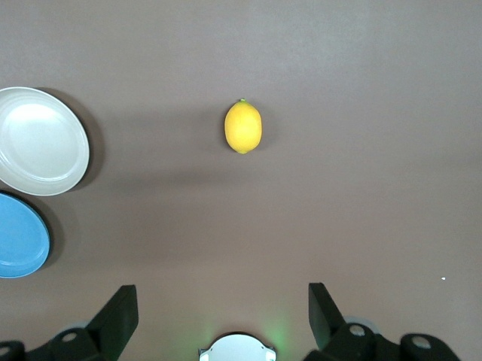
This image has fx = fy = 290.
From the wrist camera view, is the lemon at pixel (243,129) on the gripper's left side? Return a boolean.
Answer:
false
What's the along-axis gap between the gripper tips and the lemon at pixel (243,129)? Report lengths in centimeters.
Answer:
Something like 33.0cm.
